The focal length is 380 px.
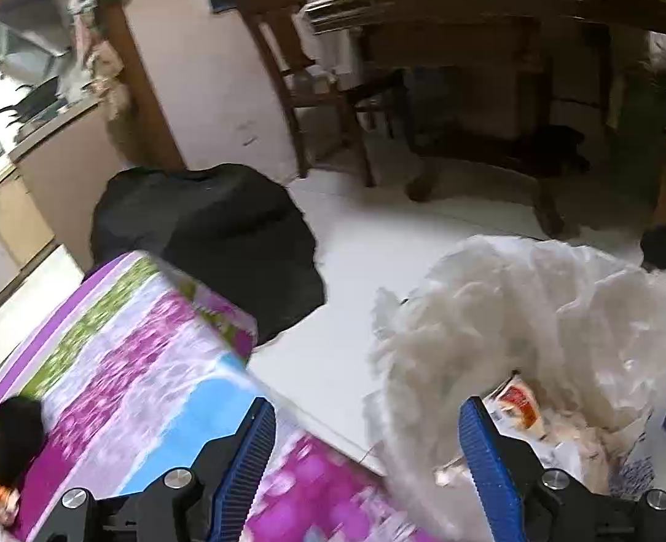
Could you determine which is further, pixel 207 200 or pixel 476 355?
pixel 207 200

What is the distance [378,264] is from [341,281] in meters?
0.123

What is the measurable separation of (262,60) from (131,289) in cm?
145.6

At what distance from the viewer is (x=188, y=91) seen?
50.82 inches

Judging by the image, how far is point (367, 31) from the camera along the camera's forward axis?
84.6 cm

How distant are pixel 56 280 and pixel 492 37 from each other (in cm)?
255.0

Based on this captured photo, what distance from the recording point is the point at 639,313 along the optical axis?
8.77 inches

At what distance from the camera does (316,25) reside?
2.537 ft

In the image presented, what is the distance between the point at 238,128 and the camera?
151.5 cm

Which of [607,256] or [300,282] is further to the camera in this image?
[300,282]

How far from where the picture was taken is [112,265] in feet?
1.432

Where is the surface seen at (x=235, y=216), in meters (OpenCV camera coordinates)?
(-0.308, -0.175, 1.160)

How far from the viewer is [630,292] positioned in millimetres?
225

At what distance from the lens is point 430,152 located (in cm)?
120.6

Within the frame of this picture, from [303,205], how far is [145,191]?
25.40 inches

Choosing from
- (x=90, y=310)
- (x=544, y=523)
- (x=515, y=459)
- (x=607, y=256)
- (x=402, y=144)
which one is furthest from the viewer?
(x=402, y=144)

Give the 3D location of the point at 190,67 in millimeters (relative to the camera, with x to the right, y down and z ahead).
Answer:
(-573, -804, 1259)

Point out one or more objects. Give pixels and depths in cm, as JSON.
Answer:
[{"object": "wooden table", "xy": [498, 11], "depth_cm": 50.1}, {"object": "floral tablecloth", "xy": [136, 380], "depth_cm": 25.6}, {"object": "red-and-white wrapper", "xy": [517, 402], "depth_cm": 31.5}, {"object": "black cloth-covered mound", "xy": [209, 232], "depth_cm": 108.4}, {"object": "trash bin", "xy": [547, 318], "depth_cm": 27.6}]
